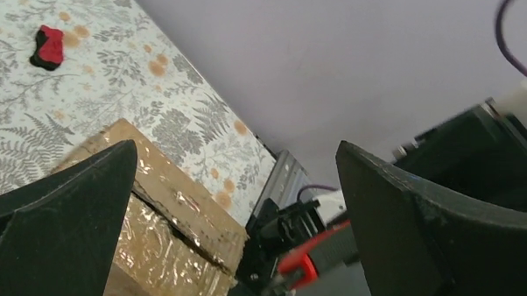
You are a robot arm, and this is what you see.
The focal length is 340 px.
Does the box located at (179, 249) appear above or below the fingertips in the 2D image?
Below
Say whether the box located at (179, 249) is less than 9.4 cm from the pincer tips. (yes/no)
No
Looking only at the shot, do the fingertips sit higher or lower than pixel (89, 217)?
Higher
